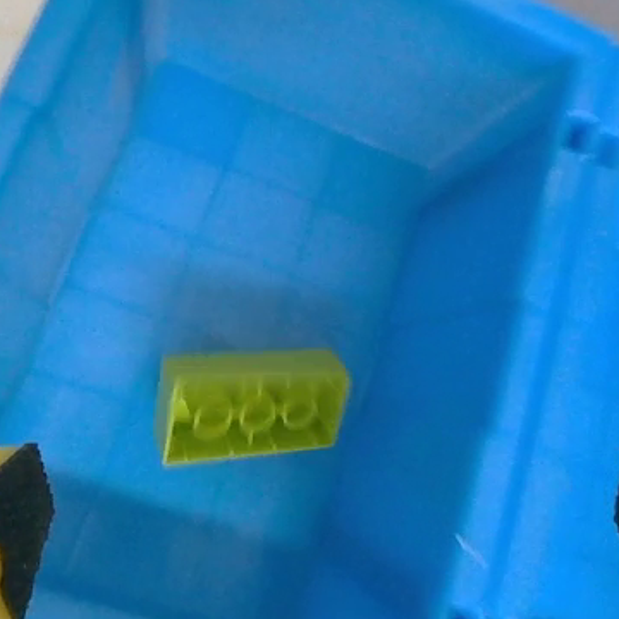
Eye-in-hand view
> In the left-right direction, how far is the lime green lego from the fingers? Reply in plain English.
To be in line with the lime green lego, the fingertips should slide 3.3 cm left.
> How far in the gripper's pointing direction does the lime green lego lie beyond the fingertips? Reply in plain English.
Along where the gripper points, the separation between its tips and the lime green lego is 11.1 cm.
